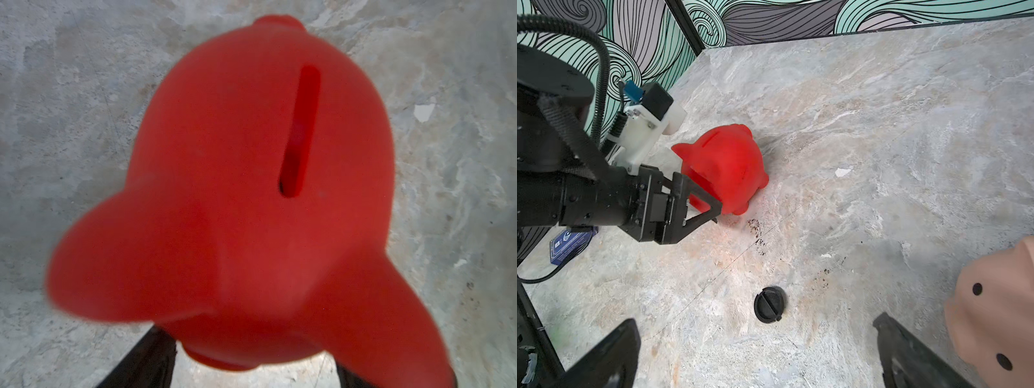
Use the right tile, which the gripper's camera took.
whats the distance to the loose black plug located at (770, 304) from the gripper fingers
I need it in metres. 0.193
